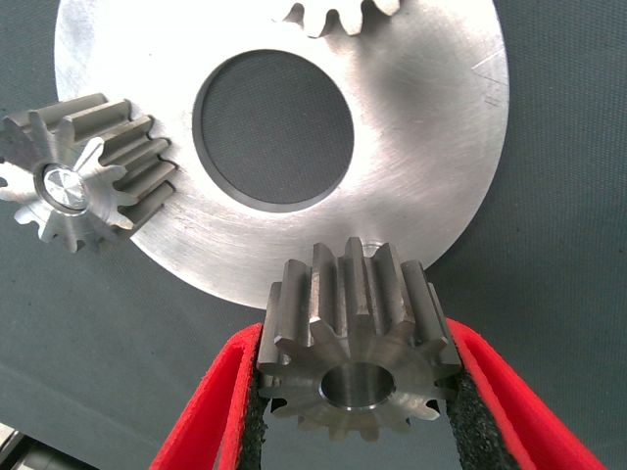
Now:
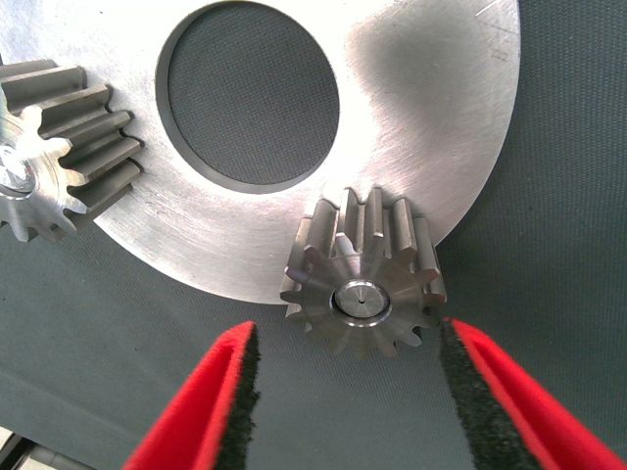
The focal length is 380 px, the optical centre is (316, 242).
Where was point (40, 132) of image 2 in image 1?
[100, 160]
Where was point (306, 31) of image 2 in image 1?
[326, 75]
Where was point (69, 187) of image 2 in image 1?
[119, 206]
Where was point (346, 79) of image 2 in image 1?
[360, 117]
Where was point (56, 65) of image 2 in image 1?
[106, 99]
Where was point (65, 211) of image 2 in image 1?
[113, 227]
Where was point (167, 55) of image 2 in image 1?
[203, 91]
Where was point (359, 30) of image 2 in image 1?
[373, 77]
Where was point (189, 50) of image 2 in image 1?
[222, 87]
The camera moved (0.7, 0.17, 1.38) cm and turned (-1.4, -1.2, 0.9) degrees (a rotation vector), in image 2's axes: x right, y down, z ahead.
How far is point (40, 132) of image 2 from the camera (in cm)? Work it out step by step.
Match in image 1: (100, 160)
Lens distortion: small
With the camera's turn undone = (100, 160) rotated by (1.4, 1.2, -0.9) degrees = (108, 155)
Shift in x = 108 - 40 = 68 px
Pixels from centre = 108 - 316 = -208 px
Depth = (focal length · move right - pixels from centre · move ahead) / shift = (380 · 0.7 - (-208) · 1.38) / 68 = (266 - (-287.04)) / 68 = 553.04 / 68 = 8.1 cm
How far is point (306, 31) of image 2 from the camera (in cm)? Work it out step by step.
Match in image 1: (326, 75)
Lens distortion: small
With the camera's turn undone = (326, 75) rotated by (1.4, 1.2, -0.9) degrees = (331, 63)
Shift in y = 63 - 31 = 32 px
Pixels from centre = 63 - 242 = -179 px
Depth = (focal length · move down - pixels from centre · move ahead) / shift = (380 · 0.17 - (-179) · 1.38) / 32 = (64.6 - (-247.02)) / 32 = 311.62 / 32 = 9.7 cm
